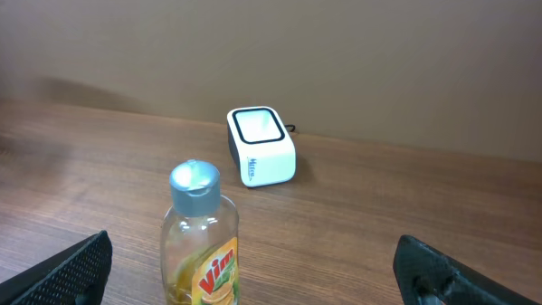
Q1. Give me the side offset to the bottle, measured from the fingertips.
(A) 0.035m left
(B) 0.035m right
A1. (A)

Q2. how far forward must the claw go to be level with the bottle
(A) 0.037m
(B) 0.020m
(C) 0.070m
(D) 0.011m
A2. (C)

